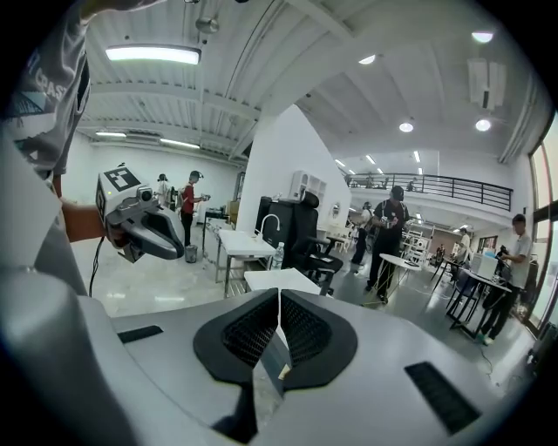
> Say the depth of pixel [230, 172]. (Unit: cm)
439.3
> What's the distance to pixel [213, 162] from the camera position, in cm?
404.6
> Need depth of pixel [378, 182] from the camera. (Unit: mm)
5205
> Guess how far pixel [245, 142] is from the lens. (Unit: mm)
2836
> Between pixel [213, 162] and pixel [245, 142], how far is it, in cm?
192.0
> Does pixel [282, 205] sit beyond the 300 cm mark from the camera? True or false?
False
